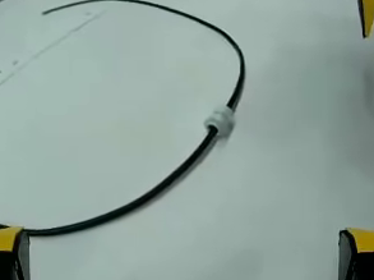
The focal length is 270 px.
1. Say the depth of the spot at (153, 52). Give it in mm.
372 millimeters or so.
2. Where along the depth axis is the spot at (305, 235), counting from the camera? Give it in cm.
18.8 centimeters.
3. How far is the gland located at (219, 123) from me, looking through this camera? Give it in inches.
The camera is 10.1 inches from the gland located at (219, 123).
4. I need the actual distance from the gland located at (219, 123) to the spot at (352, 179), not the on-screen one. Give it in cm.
They're about 14.1 centimeters apart.
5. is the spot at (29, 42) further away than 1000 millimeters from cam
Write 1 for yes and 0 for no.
0
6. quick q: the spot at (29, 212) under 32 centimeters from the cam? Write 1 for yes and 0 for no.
1
